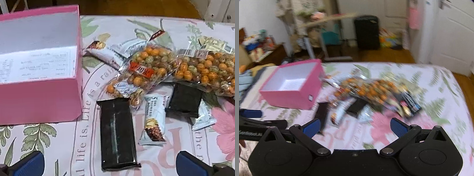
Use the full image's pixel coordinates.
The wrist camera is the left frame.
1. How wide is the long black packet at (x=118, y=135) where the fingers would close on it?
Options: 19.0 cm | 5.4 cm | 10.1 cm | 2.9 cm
5.4 cm
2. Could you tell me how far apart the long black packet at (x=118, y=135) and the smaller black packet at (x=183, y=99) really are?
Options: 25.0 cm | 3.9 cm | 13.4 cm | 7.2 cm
13.4 cm
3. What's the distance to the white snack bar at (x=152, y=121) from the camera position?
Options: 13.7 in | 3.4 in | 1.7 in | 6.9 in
13.7 in
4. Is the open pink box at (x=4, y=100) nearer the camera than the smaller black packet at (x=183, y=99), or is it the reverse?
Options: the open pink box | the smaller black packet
the open pink box
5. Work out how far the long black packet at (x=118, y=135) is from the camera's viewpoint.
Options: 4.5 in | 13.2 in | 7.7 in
13.2 in
